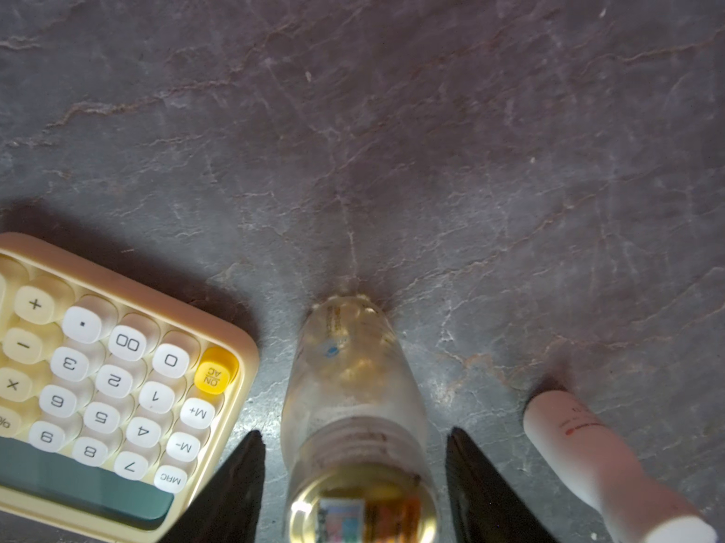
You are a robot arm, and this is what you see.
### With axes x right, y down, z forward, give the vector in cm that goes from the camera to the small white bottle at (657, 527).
(11.1, 8.7, 11.5)

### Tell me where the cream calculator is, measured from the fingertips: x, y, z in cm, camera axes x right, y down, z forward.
(-11.5, -0.3, 4.6)

